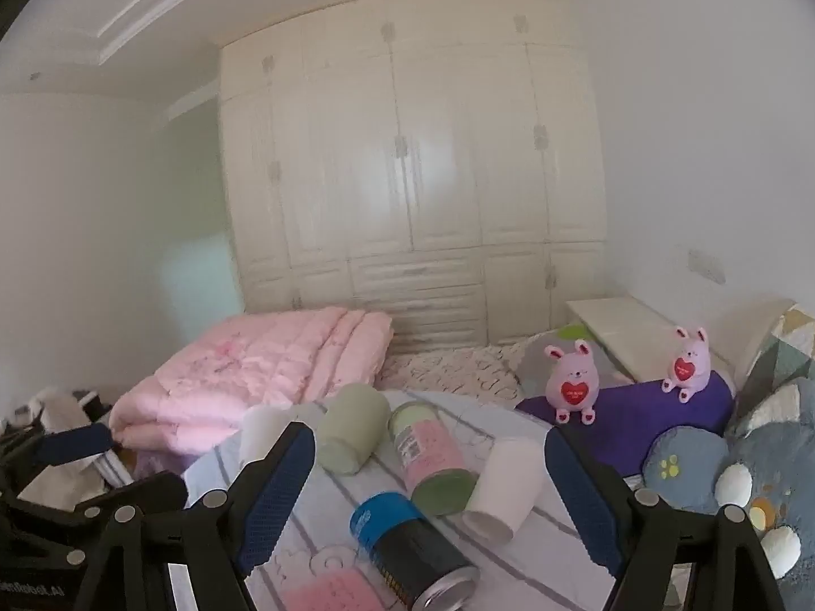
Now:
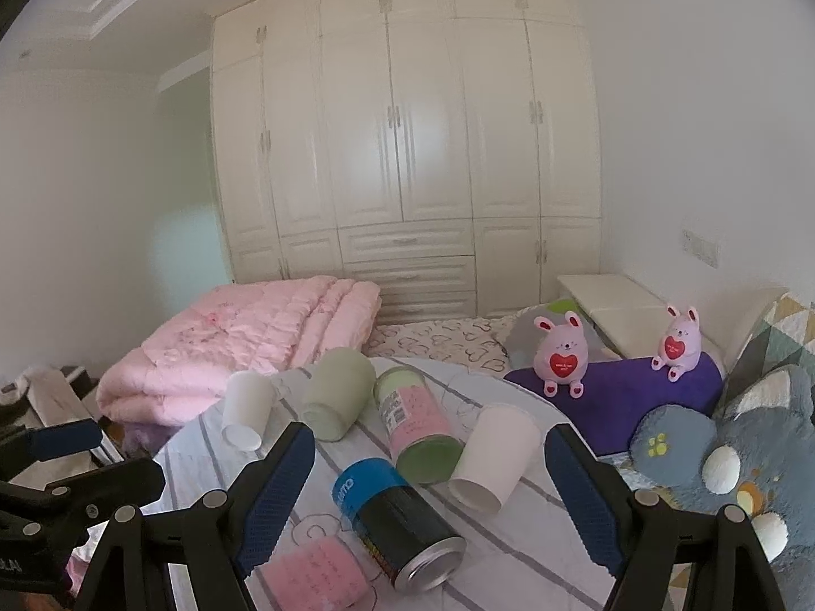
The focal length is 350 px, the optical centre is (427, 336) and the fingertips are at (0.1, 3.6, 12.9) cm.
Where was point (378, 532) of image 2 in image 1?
[394, 563]
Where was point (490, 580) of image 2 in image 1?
[503, 606]
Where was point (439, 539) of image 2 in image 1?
[454, 568]
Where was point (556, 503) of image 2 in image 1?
[567, 530]
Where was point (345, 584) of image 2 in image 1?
out of view
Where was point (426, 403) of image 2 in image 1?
[440, 437]
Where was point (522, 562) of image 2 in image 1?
[534, 588]
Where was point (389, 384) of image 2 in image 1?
[403, 419]
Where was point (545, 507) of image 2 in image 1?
[557, 535]
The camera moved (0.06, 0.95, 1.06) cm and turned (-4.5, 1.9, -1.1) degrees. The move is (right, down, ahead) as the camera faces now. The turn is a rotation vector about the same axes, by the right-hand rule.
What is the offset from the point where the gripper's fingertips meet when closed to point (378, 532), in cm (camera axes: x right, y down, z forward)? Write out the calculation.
In image 1: (394, 563)
Lens distortion: too large to triangulate
Depth ≈ 22.2 cm
Right of the camera ≈ -3.5 cm
Down from the camera ≈ 14.2 cm
Offset = (right, down, depth) - fingertips = (-3.5, 14.2, 22.2) - (0.1, 3.6, 12.9) = (-3.6, 10.6, 9.3) cm
Between the fingers? no
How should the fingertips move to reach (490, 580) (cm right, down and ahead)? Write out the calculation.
In image 1: (503, 606)
Lens distortion: too large to triangulate
Depth ≈ 22.4 cm
Right of the camera ≈ 5.0 cm
Down from the camera ≈ 19.3 cm
Offset = (right, down, depth) - fingertips = (5.0, 19.3, 22.4) - (0.1, 3.6, 12.9) = (4.9, 15.7, 9.5) cm
Between the fingers? no
